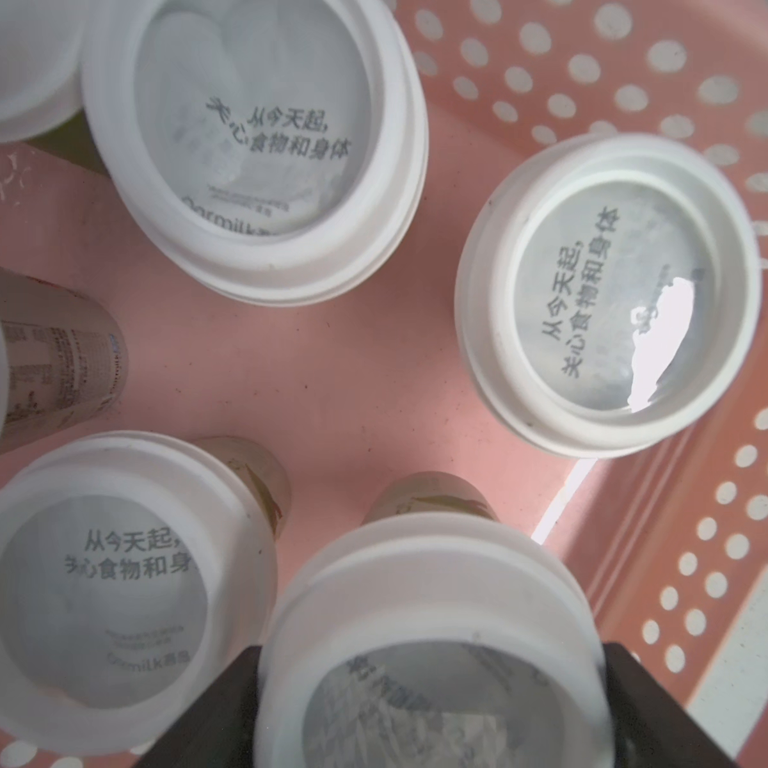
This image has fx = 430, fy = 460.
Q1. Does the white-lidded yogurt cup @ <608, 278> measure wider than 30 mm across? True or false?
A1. True

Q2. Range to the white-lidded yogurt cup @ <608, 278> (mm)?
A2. 105 mm

